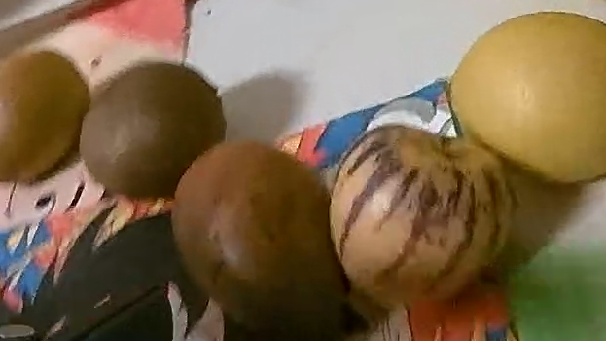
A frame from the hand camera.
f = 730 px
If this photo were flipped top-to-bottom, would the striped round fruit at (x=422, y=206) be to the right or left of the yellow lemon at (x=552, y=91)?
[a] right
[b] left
[b]
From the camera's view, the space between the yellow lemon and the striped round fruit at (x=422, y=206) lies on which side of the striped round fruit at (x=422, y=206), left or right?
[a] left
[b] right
[b]
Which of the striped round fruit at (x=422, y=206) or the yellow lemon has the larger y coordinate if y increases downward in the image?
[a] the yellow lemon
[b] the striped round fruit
[b]
